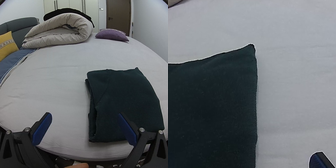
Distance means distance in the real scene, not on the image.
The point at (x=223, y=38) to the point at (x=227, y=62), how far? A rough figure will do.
approximately 16 centimeters
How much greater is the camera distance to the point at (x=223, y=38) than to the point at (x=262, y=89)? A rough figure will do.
approximately 13 centimeters
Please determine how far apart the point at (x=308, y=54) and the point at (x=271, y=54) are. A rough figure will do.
approximately 8 centimeters
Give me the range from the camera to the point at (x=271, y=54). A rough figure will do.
approximately 36 centimeters
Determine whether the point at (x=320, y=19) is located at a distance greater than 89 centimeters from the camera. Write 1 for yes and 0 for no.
0
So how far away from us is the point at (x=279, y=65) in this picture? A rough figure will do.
approximately 34 centimeters
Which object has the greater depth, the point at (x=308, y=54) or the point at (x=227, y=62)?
the point at (x=308, y=54)
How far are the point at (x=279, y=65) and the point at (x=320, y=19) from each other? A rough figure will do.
approximately 28 centimeters
